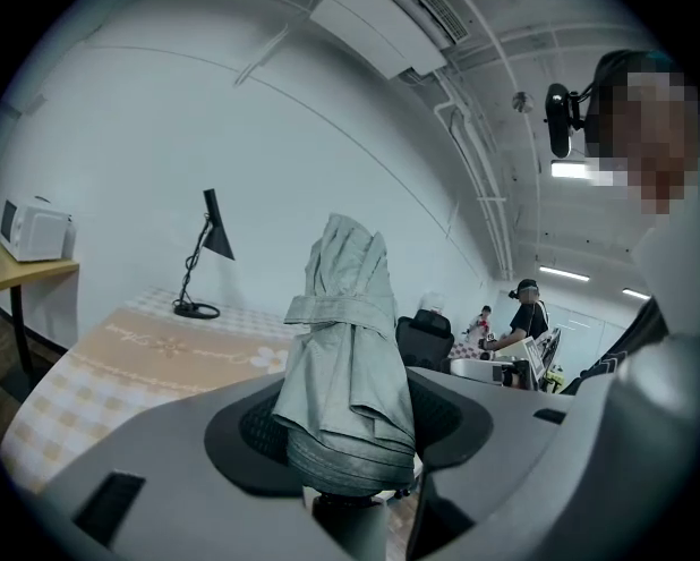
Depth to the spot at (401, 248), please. Roughly 146 cm.
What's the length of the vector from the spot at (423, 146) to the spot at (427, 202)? Roughly 57 cm.
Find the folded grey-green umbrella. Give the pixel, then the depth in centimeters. (346, 332), 9 cm
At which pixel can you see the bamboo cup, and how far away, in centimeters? This photo doesn't show any bamboo cup.
